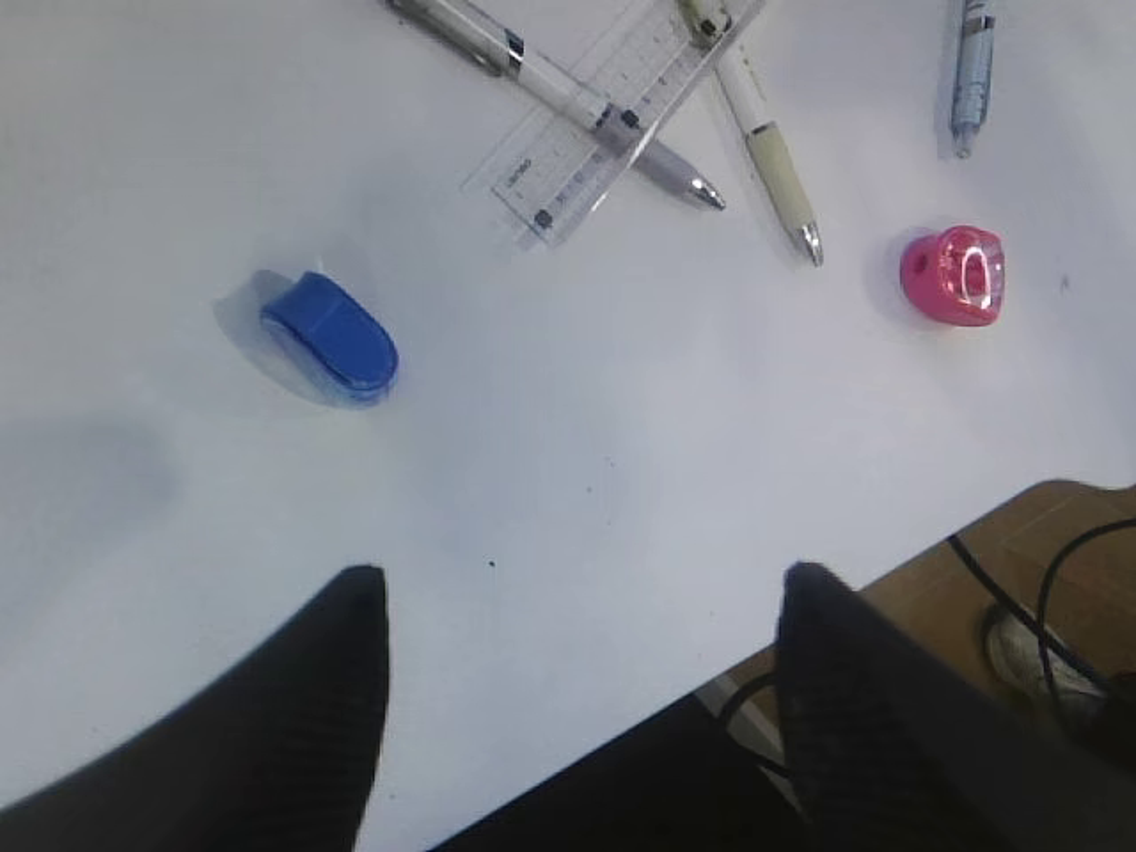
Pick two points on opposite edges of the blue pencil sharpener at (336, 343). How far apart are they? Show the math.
Real span ~ 3.8 cm
Edges: (288, 290), (383, 395)
Span in pixels = sqrt((383 - 288)**2 + (395 - 290)**2) = 142 px
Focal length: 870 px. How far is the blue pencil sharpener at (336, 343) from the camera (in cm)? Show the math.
Depth = focal length * real span / span in pixels = 870 * 3.8 / 142 = 23.3 cm
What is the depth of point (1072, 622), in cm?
142.2
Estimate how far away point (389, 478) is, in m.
0.264
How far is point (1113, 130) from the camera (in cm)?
40.9
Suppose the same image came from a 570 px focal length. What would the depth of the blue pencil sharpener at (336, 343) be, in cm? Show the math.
Depth = focal length * real span / span in pixels = 570 * 3.8 / 142 = 15.3 cm
